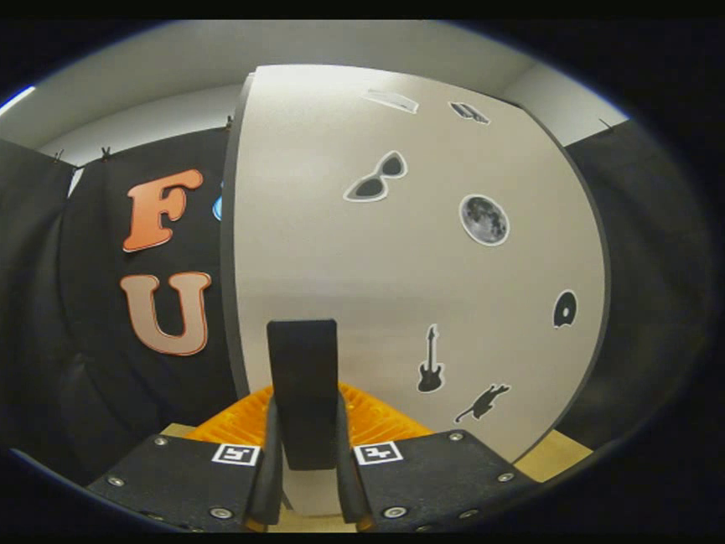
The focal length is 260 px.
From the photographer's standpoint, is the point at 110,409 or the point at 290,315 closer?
the point at 290,315

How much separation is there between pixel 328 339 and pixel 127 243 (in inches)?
31.31

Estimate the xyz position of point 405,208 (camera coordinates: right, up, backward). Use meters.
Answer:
(0.032, 0.051, -0.172)

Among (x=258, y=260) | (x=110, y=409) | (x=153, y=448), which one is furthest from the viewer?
(x=110, y=409)

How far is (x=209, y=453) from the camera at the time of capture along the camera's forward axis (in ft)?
0.167

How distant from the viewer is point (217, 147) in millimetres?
644

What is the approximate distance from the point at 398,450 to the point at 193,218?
0.767 meters

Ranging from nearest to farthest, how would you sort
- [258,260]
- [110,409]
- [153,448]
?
[153,448], [258,260], [110,409]

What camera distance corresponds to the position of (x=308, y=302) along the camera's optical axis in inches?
6.18

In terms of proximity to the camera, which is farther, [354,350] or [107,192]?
[107,192]

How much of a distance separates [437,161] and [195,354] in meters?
0.776

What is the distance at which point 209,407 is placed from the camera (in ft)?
1.964

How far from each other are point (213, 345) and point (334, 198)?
2.171 feet

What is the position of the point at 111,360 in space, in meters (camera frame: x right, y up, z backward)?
(-0.787, -0.310, -0.442)

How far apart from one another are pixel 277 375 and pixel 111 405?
1029 mm

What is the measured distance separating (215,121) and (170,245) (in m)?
0.614

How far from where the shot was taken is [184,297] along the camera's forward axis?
57.4 centimetres

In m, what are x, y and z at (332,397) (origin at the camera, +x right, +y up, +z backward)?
(-0.012, -0.073, -0.115)

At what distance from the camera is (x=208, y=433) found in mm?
69

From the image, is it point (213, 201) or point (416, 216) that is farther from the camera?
point (213, 201)

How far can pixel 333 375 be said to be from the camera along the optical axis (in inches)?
4.58

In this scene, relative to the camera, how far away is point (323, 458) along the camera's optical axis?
11.3 centimetres

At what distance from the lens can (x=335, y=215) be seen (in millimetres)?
163
